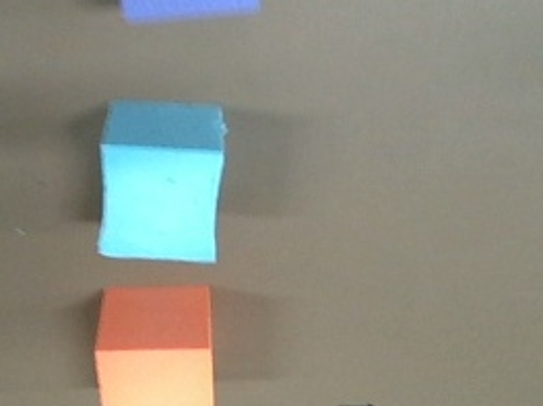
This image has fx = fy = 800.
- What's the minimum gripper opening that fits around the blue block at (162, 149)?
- About 5.7 cm.
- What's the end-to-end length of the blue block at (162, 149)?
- About 8.3 cm.
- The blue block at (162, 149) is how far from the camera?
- About 39.6 cm.
